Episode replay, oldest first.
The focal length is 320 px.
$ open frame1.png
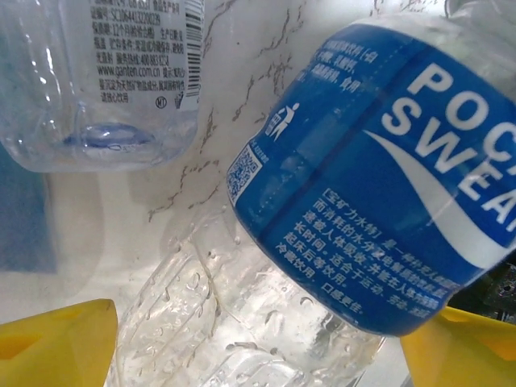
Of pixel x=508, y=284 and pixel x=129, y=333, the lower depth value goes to pixel x=508, y=284.
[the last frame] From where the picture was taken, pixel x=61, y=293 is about 136 millimeters away.
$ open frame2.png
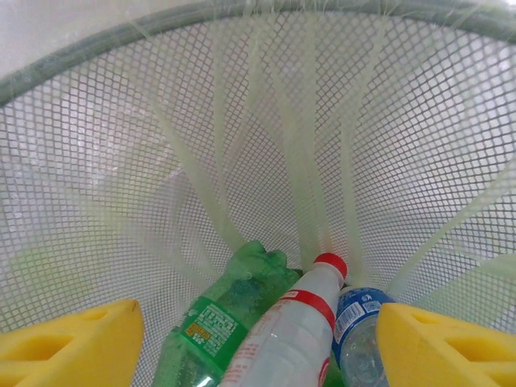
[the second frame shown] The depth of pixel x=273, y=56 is 140 millimeters.
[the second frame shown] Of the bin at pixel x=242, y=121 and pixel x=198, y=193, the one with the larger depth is pixel x=198, y=193.
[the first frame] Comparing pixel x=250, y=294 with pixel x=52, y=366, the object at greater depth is pixel x=250, y=294.
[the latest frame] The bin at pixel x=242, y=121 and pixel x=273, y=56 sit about 41 millimeters from each other.
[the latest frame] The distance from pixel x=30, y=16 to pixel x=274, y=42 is 100 millimeters.
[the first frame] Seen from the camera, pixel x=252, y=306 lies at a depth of 136 millimeters.
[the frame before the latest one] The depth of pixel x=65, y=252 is 129 millimeters.
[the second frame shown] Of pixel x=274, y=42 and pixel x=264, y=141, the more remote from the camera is pixel x=264, y=141.
